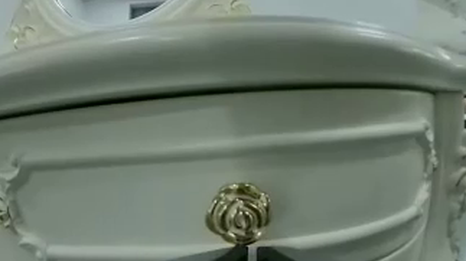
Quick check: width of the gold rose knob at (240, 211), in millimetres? 30 mm wide.
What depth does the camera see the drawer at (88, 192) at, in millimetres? 111 mm, roughly.
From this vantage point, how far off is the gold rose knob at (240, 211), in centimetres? About 11.3 cm from the camera.
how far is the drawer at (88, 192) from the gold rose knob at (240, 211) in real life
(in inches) Estimated: 3.6 in.
